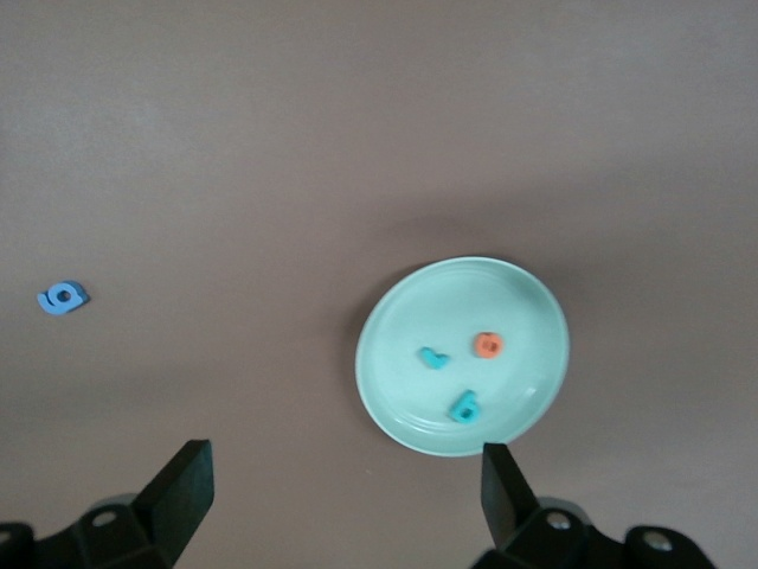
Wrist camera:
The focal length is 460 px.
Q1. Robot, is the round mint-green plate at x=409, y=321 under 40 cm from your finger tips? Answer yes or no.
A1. yes

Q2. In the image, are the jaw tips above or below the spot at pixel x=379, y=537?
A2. above

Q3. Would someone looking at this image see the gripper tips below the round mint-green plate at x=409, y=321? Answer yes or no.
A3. yes

